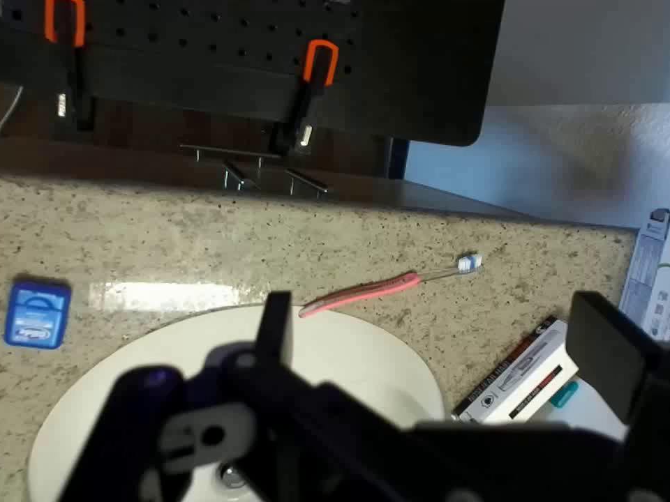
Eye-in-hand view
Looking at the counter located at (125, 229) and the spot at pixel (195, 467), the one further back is the counter located at (125, 229).
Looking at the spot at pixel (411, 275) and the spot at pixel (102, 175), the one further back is the spot at pixel (411, 275).
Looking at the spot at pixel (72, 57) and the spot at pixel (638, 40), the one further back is the spot at pixel (638, 40).
